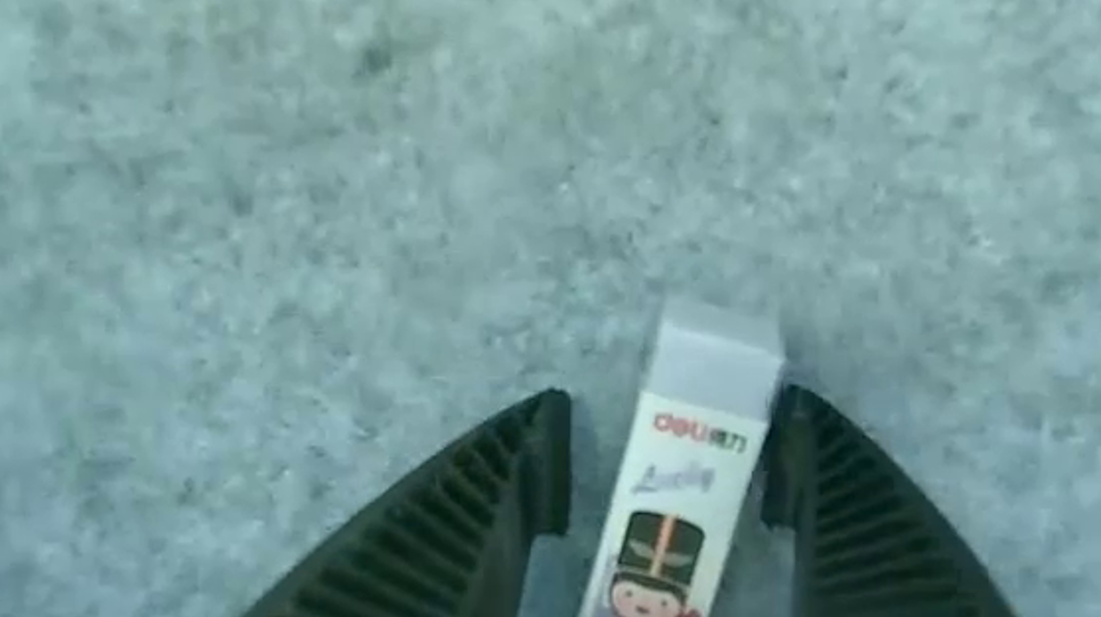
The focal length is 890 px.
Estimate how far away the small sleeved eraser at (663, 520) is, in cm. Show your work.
Real size ≈ 1.5 cm
Edges: (611, 507), (731, 539)
Size in the image = √((731 - 611)² + (539 - 507)²) = 124 px
Distance from the camera = focal length · real size / size in the image = 890 · 1.5 / 124 = 10.8 cm
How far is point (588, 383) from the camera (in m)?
0.126
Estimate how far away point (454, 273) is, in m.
0.125
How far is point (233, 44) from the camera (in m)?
0.121
